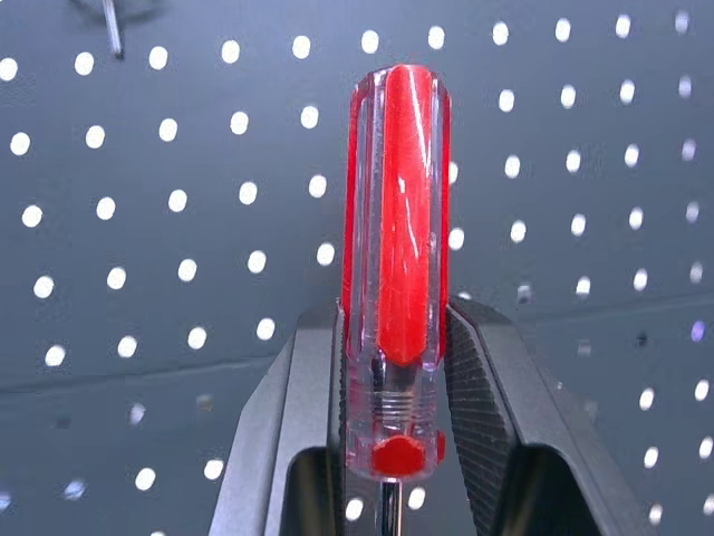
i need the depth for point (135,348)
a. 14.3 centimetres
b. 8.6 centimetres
a. 14.3 centimetres
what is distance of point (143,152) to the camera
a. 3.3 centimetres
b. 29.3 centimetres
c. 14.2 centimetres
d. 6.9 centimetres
c. 14.2 centimetres
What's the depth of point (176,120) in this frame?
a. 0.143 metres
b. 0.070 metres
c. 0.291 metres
a. 0.143 metres
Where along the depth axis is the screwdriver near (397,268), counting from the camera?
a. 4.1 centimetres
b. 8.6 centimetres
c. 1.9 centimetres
b. 8.6 centimetres
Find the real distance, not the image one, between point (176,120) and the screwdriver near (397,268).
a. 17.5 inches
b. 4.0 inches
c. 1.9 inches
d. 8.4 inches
b. 4.0 inches
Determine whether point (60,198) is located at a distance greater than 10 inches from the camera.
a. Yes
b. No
b. No
